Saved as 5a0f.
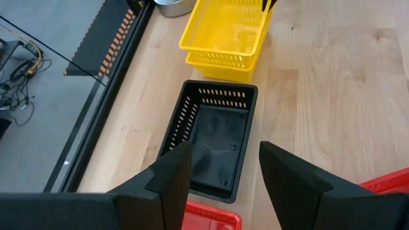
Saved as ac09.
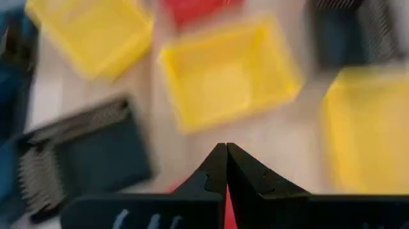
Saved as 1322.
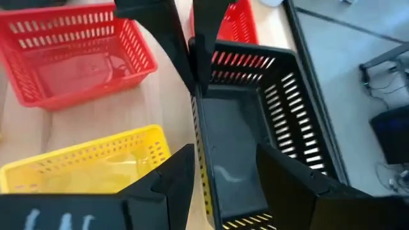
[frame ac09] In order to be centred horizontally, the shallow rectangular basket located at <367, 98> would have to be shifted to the left.
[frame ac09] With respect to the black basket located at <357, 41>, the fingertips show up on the left side of the frame.
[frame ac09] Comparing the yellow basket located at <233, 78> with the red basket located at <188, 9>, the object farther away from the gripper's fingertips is the red basket.
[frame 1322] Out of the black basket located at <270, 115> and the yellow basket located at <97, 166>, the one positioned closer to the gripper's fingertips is the black basket.
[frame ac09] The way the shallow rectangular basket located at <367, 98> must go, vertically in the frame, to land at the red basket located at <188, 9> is up.
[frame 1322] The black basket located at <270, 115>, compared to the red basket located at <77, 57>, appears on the right side in the image.
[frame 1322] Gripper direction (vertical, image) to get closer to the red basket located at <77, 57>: up.
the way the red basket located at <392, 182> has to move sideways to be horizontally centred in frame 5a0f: left.
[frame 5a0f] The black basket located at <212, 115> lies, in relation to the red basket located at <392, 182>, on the left side of it in the image.
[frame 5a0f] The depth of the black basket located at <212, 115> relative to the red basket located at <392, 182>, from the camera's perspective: farther.
